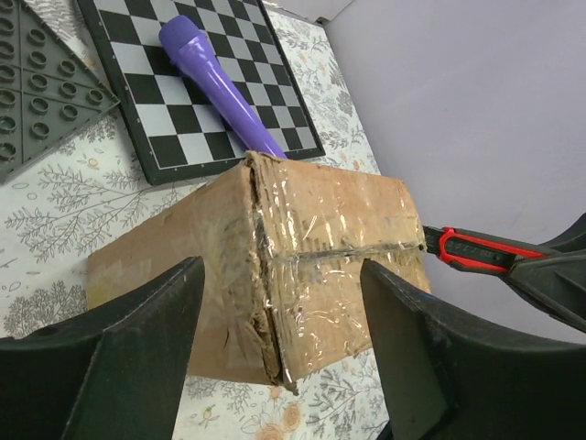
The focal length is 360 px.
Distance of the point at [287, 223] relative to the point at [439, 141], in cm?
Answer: Best guess: 64.6cm.
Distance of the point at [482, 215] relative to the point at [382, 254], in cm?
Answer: Best guess: 57.0cm.
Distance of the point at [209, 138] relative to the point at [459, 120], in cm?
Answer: Best guess: 50.8cm.
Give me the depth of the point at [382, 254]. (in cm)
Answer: Estimated at 22.4cm.
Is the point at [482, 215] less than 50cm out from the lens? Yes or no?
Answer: no
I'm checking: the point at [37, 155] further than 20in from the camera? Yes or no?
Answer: no
